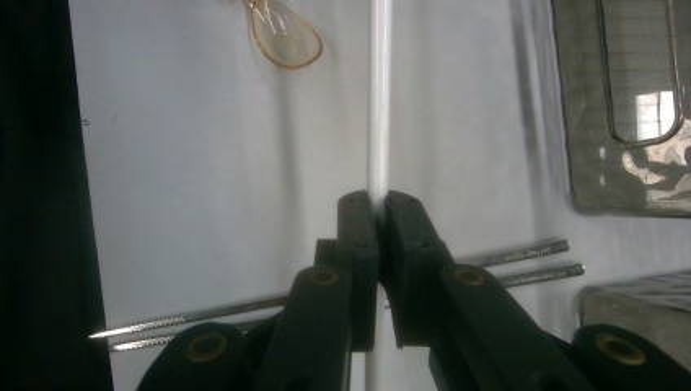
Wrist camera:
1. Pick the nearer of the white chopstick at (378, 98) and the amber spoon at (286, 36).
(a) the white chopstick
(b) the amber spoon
a
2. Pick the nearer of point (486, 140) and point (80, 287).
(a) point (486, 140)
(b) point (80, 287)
b
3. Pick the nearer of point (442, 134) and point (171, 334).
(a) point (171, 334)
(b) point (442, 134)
a
